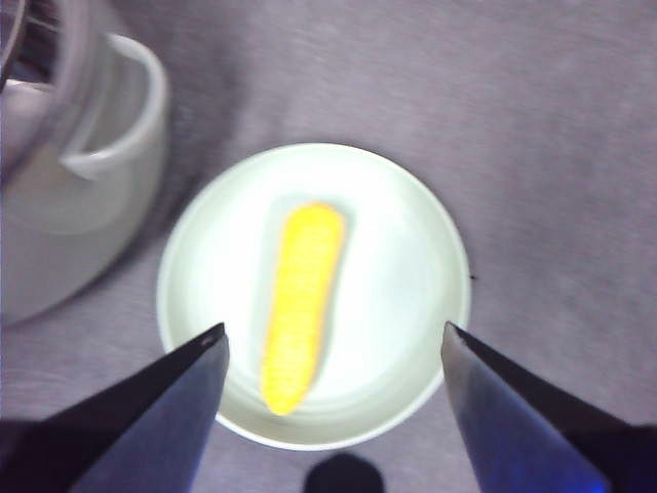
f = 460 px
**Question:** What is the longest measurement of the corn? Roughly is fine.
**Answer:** About 5 inches

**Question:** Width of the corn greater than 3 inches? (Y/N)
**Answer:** N

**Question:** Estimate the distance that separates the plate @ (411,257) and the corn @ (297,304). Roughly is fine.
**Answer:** About 4 inches

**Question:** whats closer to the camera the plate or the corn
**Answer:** The corn

